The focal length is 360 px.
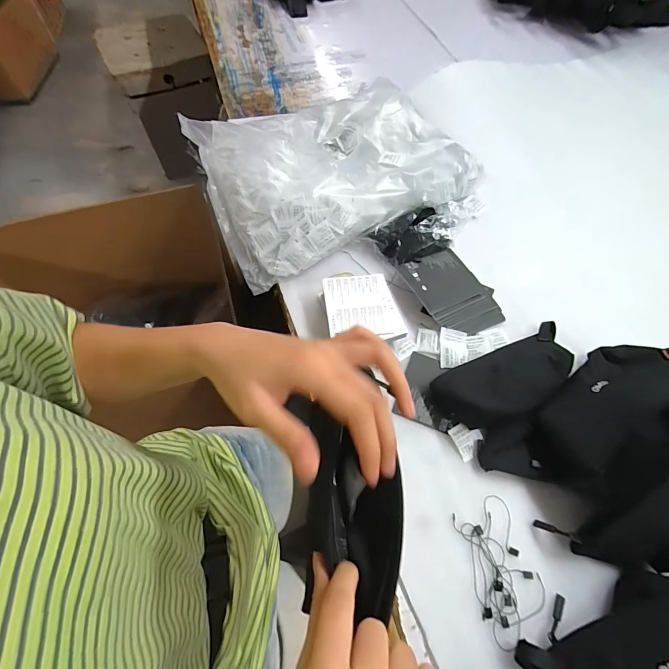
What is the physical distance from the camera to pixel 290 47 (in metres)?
0.987

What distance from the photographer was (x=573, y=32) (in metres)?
1.086

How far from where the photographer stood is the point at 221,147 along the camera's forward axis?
627 millimetres

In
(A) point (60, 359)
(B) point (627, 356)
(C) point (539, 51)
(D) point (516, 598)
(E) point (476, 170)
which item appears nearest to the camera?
(A) point (60, 359)

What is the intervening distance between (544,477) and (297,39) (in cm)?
120.5

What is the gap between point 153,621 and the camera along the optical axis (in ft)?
0.791

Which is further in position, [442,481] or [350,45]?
[350,45]

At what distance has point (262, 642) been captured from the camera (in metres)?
0.399

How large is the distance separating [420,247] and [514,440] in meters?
0.315

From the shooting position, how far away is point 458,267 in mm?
560

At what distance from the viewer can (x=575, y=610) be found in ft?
1.252

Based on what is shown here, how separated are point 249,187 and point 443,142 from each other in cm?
36.9

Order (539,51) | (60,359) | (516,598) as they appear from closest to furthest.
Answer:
1. (60,359)
2. (516,598)
3. (539,51)

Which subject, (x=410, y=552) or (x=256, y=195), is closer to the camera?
(x=410, y=552)

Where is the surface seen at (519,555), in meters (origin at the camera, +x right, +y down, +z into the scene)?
(0.210, 0.251, 0.407)

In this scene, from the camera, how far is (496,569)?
399 mm

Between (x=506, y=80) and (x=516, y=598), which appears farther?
(x=506, y=80)

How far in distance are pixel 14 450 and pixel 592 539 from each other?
507 mm

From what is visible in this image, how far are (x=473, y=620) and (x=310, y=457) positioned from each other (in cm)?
34.5

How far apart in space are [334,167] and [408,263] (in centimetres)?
19.8

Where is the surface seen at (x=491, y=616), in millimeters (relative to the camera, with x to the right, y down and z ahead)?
(167, 299, 380)

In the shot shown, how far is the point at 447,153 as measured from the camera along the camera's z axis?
65.2 cm

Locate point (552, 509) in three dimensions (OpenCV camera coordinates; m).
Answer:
(0.262, 0.210, 0.431)
